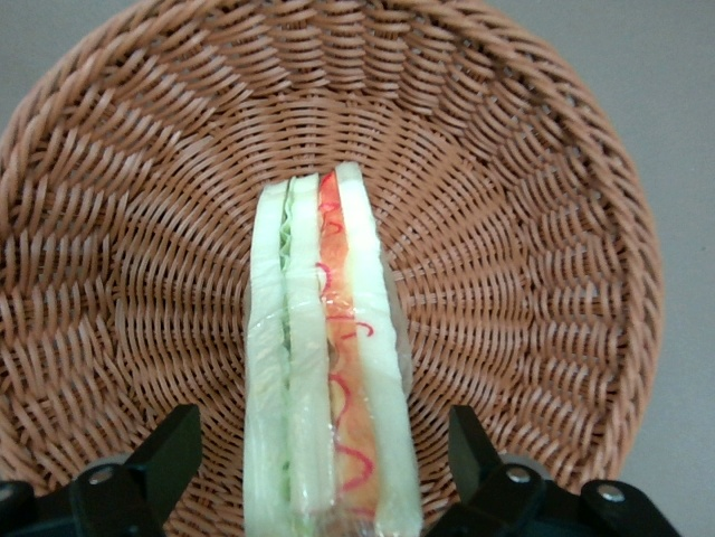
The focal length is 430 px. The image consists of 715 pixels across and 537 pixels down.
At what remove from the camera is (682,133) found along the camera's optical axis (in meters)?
0.24

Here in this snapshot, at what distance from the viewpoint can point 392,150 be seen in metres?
0.22

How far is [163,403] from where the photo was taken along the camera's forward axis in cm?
22.1

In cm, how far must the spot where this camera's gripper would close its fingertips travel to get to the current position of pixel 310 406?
3.7

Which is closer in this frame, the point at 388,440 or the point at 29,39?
the point at 388,440

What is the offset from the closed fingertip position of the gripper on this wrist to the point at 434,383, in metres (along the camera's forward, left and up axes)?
(0.064, -0.051, -0.005)

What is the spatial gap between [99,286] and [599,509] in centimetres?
22.4

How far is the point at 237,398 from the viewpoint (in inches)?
8.78

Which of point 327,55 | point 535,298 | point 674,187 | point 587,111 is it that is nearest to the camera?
point 587,111

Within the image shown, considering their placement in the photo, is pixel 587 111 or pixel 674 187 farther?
pixel 674 187

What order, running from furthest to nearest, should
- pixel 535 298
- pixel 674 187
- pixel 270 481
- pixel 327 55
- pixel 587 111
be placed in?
pixel 674 187 → pixel 535 298 → pixel 327 55 → pixel 587 111 → pixel 270 481

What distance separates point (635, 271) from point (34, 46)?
0.31 metres

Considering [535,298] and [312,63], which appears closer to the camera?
[312,63]

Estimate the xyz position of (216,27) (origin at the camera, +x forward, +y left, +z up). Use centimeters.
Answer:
(18.1, 6.1, 10.4)

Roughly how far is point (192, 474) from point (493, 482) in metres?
0.10

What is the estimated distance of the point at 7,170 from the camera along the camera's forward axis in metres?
0.17

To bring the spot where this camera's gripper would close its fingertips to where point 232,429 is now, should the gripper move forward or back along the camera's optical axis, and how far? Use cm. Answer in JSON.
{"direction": "forward", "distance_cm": 5.9}

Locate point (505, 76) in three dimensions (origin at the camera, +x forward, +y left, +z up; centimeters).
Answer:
(18.4, -6.2, 8.4)

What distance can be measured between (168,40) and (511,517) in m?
0.20

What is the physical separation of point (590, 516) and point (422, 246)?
14.6cm

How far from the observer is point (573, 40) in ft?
0.77

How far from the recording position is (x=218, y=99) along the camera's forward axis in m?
0.21

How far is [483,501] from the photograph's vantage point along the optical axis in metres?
0.09

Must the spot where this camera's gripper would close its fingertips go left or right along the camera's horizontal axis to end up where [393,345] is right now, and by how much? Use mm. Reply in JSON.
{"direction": "right", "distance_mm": 23}

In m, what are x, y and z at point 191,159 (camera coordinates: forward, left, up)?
(0.217, 0.085, 0.058)

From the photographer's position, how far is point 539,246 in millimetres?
219

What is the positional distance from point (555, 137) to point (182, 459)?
191 millimetres
